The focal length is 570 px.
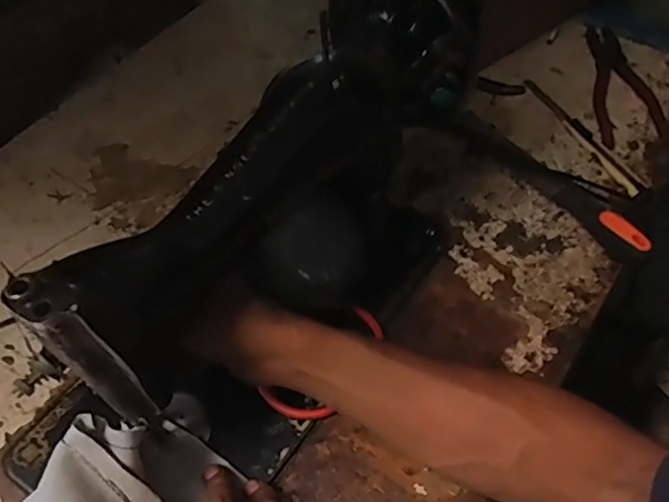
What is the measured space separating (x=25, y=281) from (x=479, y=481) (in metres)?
0.28

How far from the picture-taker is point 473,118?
2.003ft

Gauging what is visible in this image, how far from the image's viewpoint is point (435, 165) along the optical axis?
22.58 inches

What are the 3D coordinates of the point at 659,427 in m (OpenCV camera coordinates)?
(0.699, 0.378, 1.128)

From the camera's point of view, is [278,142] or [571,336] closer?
[278,142]

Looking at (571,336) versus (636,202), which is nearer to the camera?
(571,336)

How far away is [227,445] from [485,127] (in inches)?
16.09

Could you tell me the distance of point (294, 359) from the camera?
383 millimetres

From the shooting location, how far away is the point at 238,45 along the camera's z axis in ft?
2.32

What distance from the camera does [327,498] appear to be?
40.8 cm

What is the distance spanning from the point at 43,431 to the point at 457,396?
0.32 metres

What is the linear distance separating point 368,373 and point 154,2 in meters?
0.72

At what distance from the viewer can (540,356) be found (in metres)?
0.46

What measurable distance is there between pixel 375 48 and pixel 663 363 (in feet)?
3.65

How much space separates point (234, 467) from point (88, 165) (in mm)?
345

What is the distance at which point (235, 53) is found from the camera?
0.70m

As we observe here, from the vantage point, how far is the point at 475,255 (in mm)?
523

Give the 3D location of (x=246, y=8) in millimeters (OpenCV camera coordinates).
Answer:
(-102, -292, 747)

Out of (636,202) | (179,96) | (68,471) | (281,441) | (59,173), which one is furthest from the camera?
(179,96)

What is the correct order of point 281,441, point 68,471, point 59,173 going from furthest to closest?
point 59,173
point 281,441
point 68,471

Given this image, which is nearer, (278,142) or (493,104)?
(278,142)

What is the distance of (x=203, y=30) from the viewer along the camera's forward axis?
73.4cm

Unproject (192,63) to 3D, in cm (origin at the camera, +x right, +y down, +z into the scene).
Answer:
(-15.6, -20.9, 69.8)
